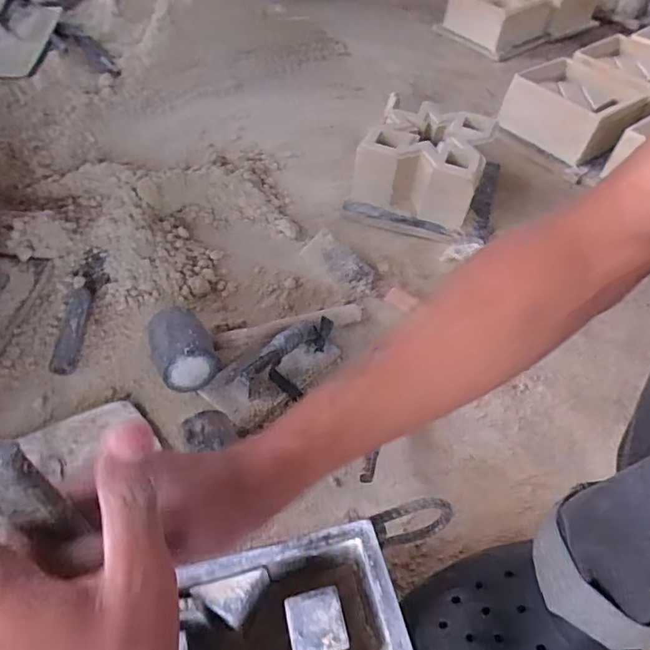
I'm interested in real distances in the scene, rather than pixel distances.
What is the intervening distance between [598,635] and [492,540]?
0.170 meters

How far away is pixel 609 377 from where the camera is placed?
0.671 metres

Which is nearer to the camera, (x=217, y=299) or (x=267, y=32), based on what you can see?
(x=217, y=299)

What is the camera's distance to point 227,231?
2.669ft

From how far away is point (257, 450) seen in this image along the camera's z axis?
25.5 centimetres

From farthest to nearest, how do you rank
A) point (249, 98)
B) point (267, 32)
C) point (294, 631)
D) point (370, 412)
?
point (267, 32) → point (249, 98) → point (294, 631) → point (370, 412)

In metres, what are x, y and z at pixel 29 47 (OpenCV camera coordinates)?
(-0.635, -0.596, 1.070)

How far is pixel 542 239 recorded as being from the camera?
297 mm

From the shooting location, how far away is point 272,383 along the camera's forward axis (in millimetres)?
624

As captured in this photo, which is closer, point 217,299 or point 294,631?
point 294,631

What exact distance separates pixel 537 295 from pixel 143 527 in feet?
0.780

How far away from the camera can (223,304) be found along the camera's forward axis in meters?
0.712

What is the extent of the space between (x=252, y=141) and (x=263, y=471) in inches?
32.50

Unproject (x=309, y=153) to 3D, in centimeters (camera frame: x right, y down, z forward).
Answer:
(-3.0, -33.9, 98.2)

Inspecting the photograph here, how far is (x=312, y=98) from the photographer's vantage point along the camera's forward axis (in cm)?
111.0

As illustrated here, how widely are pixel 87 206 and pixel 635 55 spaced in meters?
1.296

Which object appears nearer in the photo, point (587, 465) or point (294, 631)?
point (294, 631)

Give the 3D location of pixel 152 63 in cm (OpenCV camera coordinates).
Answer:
(-36.3, -55.0, 104.8)

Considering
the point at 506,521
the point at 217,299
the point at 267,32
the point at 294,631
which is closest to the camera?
the point at 294,631

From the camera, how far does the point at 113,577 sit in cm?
17.4

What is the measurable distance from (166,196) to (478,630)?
27.82 inches

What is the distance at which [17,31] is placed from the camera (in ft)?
3.502

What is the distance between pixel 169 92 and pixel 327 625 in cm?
106.1
